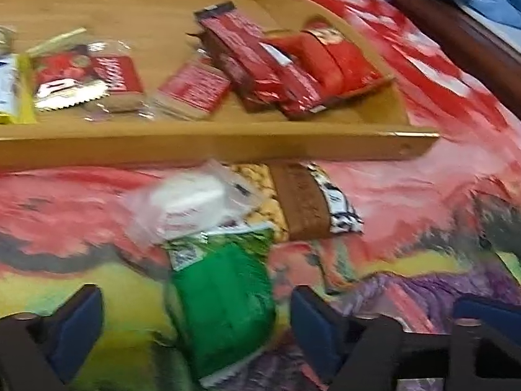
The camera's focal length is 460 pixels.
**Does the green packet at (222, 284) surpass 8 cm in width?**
no

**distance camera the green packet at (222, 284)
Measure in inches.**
7.2 in

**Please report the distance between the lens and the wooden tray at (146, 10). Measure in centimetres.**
37.0 cm

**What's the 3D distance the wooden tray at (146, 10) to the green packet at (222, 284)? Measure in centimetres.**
26.9 cm

